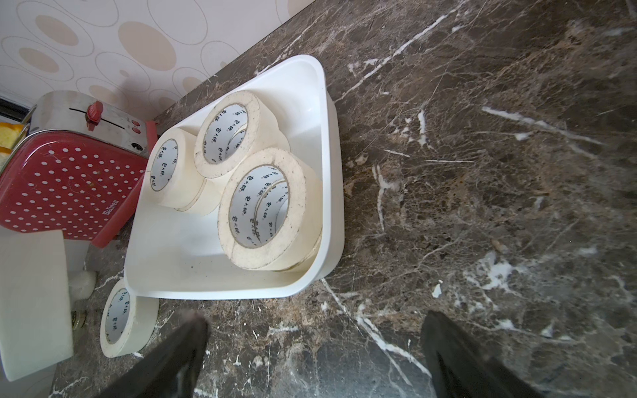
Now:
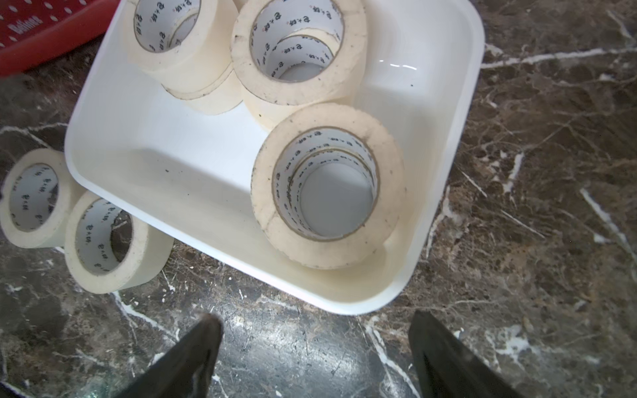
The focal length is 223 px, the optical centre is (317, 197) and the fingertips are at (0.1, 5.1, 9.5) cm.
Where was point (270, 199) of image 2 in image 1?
[229, 235]
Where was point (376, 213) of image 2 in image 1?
[291, 204]
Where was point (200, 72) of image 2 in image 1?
[189, 187]
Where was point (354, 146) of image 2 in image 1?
[277, 173]
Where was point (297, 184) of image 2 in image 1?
[265, 224]
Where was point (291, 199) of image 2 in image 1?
[260, 235]
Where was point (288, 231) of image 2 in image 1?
[244, 250]
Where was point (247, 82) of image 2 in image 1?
[205, 174]
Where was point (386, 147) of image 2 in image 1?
[285, 159]
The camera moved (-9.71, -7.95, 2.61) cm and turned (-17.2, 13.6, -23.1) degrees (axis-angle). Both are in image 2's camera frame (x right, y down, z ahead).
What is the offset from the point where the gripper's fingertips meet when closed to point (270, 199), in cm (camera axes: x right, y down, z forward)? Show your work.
Match in image 1: (229, 235)
Lens distortion: small
Corrected for the turn = (229, 235) rotated by (17.2, -13.6, 23.1) degrees = (163, 114)
Parallax in x = 163 - 270 = -107 px
Pixels from centre = 163 - 317 = -154 px
Depth = (focal length · move right - pixels from centre · move ahead) / parallax = (223 · (-9.71) - (-154) · 2.61) / (-107) = (-2165.33 - (-401.94)) / (-107) = -1763.39 / (-107) = 16.5 cm
Right of the camera = (x - centre x) · depth / focal length = (270 - 317) · 16.5 / 223 = -3.5 cm
Down from the camera = (y - centre y) · depth / focal length = (199 - 197) · 16.5 / 223 = 0.1 cm
From the fingertips = (right, down, depth) - fingertips = (-3.5, 0.1, 16.5) - (0.1, 5.1, 9.5) = (-3.6, -5.0, 7.0) cm
Between the fingers? no
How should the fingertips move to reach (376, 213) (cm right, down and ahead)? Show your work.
Match in image 1: (291, 204)
Lens distortion: small
Corrected for the turn = (291, 204) rotated by (17.2, -13.6, 23.1) degrees = (247, 112)
Parallax in x = 247 - 376 = -129 px
Pixels from centre = 247 - 317 = -70 px
Depth = (focal length · move right - pixels from centre · move ahead) / parallax = (223 · (-9.71) - (-70) · 2.61) / (-129) = (-2165.33 - (-182.7)) / (-129) = -1982.63 / (-129) = 15.4 cm
Right of the camera = (x - centre x) · depth / focal length = (376 - 317) · 15.4 / 223 = 4.1 cm
Down from the camera = (y - centre y) · depth / focal length = (213 - 197) · 15.4 / 223 = 1.1 cm
From the fingertips = (right, down, depth) - fingertips = (4.1, 1.1, 15.4) - (0.1, 5.1, 9.5) = (4.0, -4.0, 5.9) cm
Between the fingers? no
